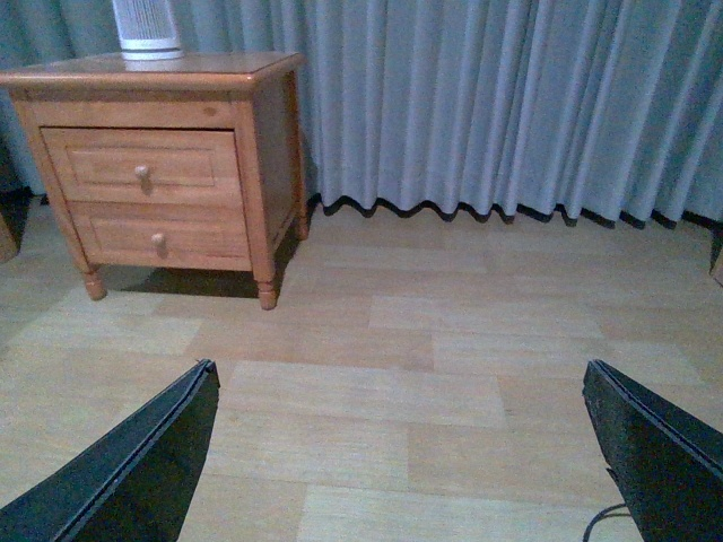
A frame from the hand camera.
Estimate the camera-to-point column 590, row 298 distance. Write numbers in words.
one hundred nine centimetres

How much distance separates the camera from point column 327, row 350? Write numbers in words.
ninety-two centimetres

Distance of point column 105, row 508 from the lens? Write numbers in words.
six centimetres

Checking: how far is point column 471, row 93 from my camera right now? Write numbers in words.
one hundred eleven centimetres

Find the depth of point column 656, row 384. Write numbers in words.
eighty-five centimetres

